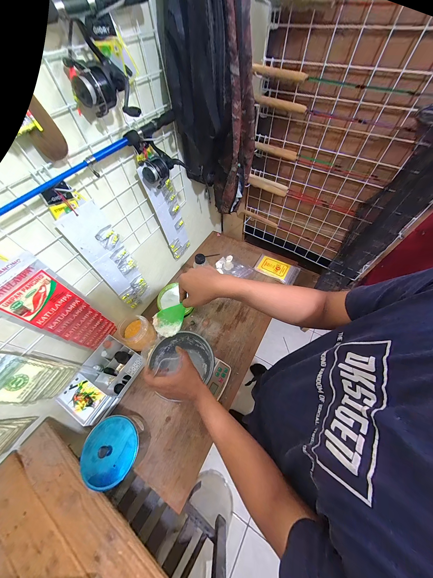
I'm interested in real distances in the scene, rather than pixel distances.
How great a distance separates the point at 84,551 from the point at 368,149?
1224mm

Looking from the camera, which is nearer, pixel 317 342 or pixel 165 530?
pixel 317 342

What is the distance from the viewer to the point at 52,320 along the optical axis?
445 mm

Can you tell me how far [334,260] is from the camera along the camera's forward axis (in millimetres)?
847

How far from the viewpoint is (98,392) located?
0.590 metres

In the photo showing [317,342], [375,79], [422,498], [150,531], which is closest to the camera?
[422,498]

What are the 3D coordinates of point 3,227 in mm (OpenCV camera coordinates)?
(-387, -112, 344)

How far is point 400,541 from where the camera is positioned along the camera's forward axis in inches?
5.60

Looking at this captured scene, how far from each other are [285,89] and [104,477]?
1.129 m

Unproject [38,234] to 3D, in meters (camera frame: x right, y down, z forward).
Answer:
(-0.375, -0.114, 0.400)

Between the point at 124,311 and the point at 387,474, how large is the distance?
2.405 feet

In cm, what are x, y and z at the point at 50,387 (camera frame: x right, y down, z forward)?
(-44.2, 26.2, 50.6)

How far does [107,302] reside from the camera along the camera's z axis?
0.638 meters

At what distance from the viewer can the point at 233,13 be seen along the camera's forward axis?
1.382 ft

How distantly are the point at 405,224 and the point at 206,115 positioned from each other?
69.1 centimetres

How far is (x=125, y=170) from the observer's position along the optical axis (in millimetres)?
497

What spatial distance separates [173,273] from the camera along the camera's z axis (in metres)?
0.915

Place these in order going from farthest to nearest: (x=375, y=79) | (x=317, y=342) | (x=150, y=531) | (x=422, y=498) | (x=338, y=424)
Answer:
(x=150, y=531) > (x=375, y=79) > (x=317, y=342) > (x=338, y=424) > (x=422, y=498)

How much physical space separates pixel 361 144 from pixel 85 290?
2.993ft

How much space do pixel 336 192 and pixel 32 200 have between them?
84.5 centimetres

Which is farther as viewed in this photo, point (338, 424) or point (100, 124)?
point (100, 124)

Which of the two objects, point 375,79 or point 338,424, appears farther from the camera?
point 375,79

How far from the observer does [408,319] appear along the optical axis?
0.230 m
